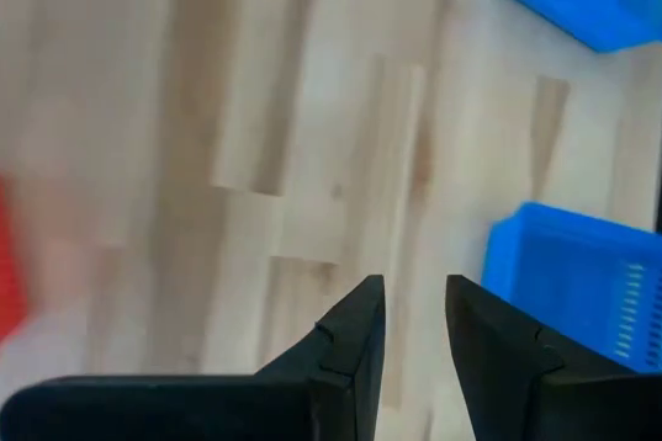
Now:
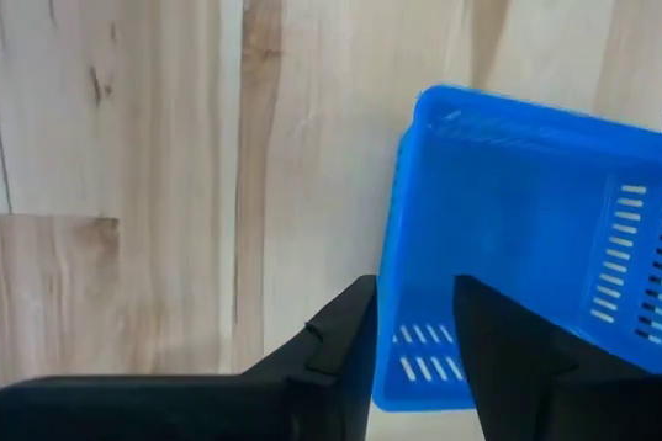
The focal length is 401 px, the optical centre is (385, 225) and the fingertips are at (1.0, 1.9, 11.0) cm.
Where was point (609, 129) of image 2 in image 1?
[623, 231]
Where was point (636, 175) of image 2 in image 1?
[637, 259]
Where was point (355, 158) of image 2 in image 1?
[465, 239]
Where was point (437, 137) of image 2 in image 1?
[525, 233]
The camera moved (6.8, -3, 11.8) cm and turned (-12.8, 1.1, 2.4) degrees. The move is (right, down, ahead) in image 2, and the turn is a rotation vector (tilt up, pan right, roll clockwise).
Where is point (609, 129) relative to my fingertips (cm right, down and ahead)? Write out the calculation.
In image 1: (623, 231)
Lens distortion: small
Without the rotation = (623, 231) rotated by (12.8, -1.1, -2.4) degrees = (617, 131)
Shift in x = 617 - 609 = 8 px, too small to triangulate
Depth ≈ 14.4 cm
Right of the camera ≈ 8.2 cm
Down from the camera ≈ -3.5 cm
Offset = (right, down, depth) - fingertips = (8.2, -3.5, 14.4) - (1.0, 1.9, 11.0) = (7.2, -5.4, 3.4) cm
Would closing now pinch that exact spot? no
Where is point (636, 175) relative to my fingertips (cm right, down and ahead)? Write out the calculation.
In image 1: (637, 259)
Lens distortion: small, but the parallax is too slight for a reliable depth
Depth ≈ 19.7 cm
Right of the camera ≈ 12.5 cm
Down from the camera ≈ -2.5 cm
Offset = (right, down, depth) - fingertips = (12.5, -2.5, 19.7) - (1.0, 1.9, 11.0) = (11.5, -4.4, 8.7) cm
Would closing now pinch that exact spot? no
